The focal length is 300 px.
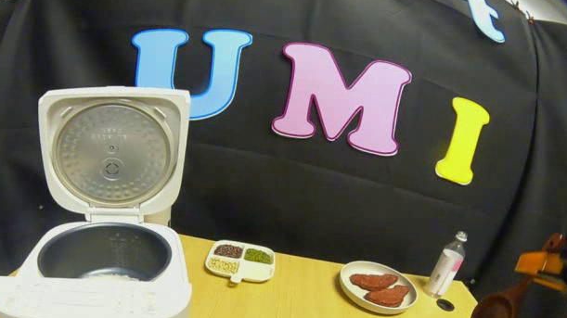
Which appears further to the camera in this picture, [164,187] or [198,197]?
[198,197]

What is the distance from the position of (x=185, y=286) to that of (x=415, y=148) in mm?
728

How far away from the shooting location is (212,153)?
0.776 metres

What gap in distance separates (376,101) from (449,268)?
512mm

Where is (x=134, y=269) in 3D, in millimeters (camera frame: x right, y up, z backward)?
(-250, -205, -419)

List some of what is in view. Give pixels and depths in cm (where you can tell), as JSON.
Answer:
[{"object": "divided snack tray", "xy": [240, 260], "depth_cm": 62.9}, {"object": "white rice cooker", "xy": [94, 313], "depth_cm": 18.3}, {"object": "wooden spoon", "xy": [498, 313]}, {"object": "small bottle", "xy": [445, 264], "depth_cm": 63.2}]

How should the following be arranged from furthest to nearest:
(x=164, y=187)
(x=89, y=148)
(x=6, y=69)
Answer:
(x=6, y=69)
(x=164, y=187)
(x=89, y=148)

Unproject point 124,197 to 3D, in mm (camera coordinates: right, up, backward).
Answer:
(-264, -63, -443)

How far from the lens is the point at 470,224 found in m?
0.810

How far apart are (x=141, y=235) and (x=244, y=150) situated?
0.414 m

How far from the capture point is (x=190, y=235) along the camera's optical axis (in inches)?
30.99

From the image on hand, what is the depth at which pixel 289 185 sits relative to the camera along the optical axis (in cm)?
79.2

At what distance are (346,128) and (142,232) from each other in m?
0.580

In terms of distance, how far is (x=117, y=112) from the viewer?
393 millimetres

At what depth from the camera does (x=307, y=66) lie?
0.758 meters

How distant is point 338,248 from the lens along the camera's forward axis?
811mm

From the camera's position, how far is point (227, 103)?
0.768 meters

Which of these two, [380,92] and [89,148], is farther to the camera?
[380,92]
